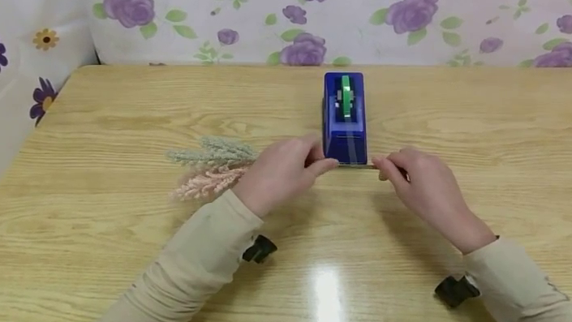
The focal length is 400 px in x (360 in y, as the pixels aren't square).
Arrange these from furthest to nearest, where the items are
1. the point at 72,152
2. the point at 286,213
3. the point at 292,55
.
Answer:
the point at 292,55 > the point at 72,152 > the point at 286,213

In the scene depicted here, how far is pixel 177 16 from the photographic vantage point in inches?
25.19

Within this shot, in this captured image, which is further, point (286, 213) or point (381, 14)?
point (381, 14)

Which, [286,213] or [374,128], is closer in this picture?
[286,213]

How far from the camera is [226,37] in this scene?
2.215 feet

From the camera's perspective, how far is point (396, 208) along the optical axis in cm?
52.2

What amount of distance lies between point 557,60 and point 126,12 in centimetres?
76.1

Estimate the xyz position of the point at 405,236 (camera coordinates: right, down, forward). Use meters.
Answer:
(0.148, 0.102, 0.499)

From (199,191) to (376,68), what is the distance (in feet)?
1.387

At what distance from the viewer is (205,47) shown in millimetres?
692

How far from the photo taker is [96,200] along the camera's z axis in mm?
547

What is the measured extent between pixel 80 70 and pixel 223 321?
56.0 centimetres

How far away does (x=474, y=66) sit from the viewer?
70.7 cm

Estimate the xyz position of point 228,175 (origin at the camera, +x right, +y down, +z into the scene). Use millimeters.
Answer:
(-66, 17, 468)

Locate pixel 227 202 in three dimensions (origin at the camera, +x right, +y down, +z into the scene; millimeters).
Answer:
(-55, 43, 388)

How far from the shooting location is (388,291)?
18.14 inches

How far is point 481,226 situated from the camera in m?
0.401

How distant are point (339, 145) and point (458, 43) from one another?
0.350m

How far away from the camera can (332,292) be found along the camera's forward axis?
459 millimetres

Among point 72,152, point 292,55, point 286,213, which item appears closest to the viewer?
point 286,213

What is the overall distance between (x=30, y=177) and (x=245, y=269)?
0.338 m

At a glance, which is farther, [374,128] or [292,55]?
[292,55]

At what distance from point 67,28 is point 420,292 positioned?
0.675 meters
